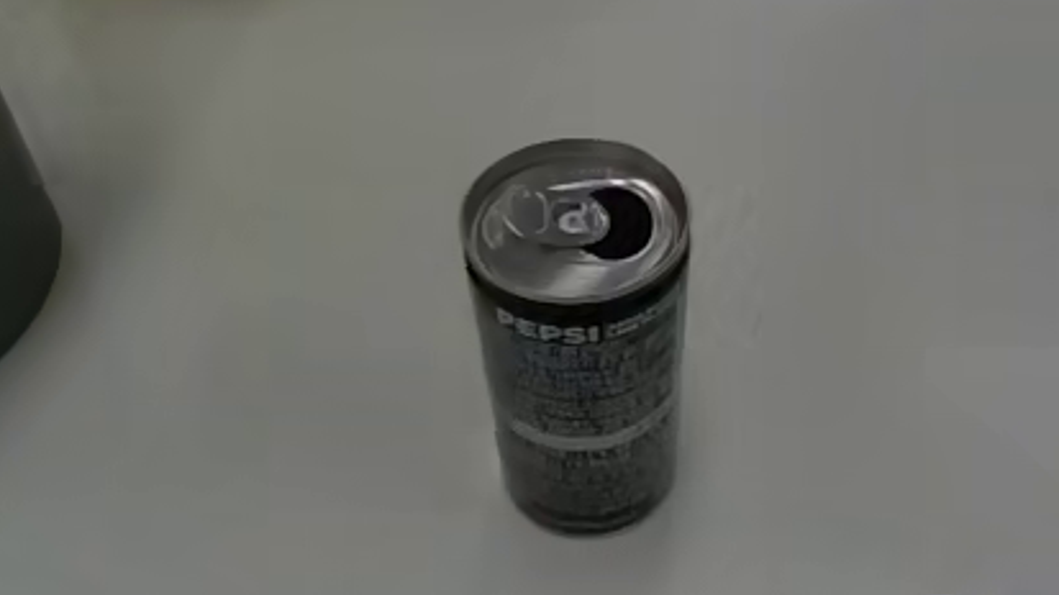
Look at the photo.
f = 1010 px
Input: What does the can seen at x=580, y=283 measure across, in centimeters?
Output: 4.9 centimeters
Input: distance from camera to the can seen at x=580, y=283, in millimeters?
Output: 216 millimeters
